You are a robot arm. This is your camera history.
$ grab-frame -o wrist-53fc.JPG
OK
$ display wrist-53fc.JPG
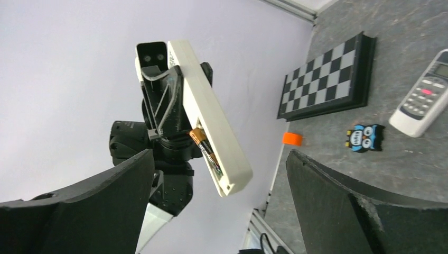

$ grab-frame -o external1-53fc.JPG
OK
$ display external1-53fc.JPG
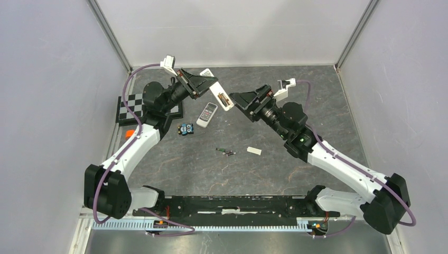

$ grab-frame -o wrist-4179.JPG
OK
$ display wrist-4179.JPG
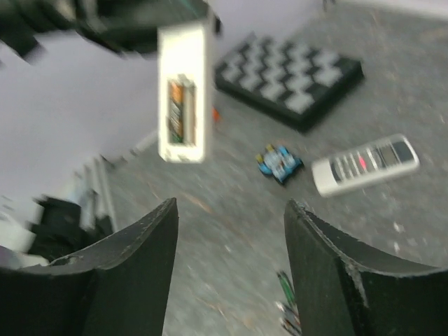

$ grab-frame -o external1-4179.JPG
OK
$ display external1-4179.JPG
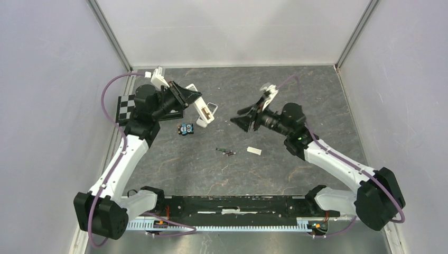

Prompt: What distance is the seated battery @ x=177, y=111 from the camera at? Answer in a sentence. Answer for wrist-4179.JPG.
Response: It's 22.0 cm away.

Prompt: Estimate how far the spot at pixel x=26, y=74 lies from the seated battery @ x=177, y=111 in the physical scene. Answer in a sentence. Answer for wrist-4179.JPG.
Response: I get 55.2 cm.

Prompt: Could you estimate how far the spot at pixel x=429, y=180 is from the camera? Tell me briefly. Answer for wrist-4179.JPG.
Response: Maybe 36.9 cm.

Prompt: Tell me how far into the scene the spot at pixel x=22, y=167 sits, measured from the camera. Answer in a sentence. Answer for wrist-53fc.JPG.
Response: I'd say 64.8 cm.

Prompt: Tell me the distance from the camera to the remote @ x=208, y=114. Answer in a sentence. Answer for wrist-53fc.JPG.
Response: It's 17.6 cm away.

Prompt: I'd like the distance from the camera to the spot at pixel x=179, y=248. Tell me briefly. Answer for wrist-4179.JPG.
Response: 48.6 cm from the camera.

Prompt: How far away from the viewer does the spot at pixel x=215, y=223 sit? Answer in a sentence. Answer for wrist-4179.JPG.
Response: Its depth is about 48.4 cm.

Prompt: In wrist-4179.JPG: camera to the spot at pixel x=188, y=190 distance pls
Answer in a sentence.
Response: That's 56.0 cm.

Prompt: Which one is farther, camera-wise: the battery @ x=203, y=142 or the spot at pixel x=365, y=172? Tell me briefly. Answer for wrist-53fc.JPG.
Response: The spot at pixel x=365, y=172, by depth.

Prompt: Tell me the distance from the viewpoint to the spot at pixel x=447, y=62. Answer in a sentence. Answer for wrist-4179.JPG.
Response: I'd say 46.4 cm.

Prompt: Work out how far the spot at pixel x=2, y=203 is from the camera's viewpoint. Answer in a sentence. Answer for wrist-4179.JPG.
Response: It's 42.3 cm away.

